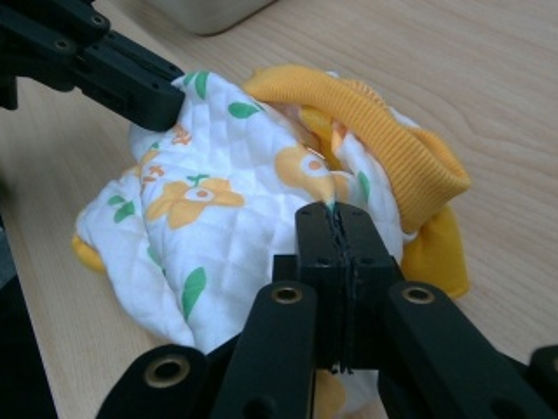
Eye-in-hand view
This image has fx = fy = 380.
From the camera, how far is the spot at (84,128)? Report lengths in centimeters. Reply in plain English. The camera sees the spot at (84,128) at a depth of 30.4 centimeters.
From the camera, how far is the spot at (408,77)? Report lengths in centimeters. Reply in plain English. The camera sees the spot at (408,77) at a depth of 24.3 centimeters.
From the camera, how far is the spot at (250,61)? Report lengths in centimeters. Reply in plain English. The camera sees the spot at (250,61) at a depth of 29.9 centimeters.
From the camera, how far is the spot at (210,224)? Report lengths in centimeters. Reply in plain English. The camera sees the spot at (210,224) at a depth of 10.4 centimeters.
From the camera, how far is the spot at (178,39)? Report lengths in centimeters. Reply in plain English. The camera sees the spot at (178,39) at a depth of 35.1 centimeters.
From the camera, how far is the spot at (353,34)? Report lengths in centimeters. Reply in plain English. The camera sees the spot at (353,34) at a depth of 28.7 centimeters.
